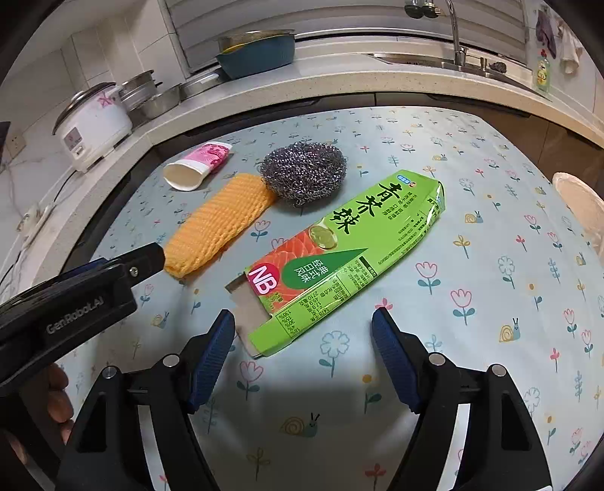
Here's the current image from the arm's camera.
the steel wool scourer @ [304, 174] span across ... 69 mm
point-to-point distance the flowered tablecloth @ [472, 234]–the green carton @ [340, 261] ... 111 mm
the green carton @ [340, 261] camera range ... 136 mm
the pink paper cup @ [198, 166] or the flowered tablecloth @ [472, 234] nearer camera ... the flowered tablecloth
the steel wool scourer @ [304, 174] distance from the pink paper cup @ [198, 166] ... 161 mm
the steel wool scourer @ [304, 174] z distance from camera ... 175 mm
